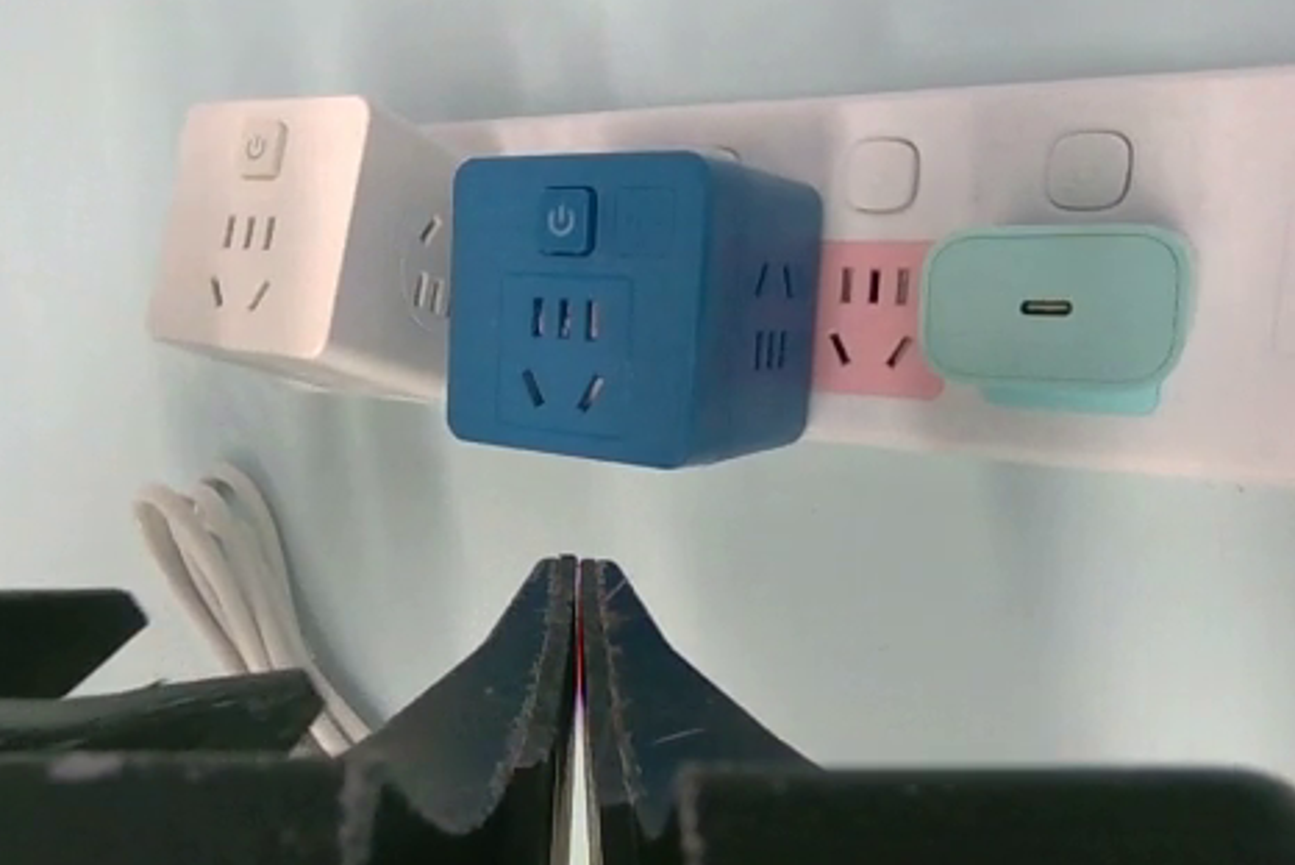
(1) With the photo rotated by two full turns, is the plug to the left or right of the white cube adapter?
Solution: Right
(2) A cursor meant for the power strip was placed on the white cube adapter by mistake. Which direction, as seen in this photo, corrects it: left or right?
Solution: Right
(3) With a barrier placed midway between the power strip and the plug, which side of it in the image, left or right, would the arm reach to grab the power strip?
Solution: Right
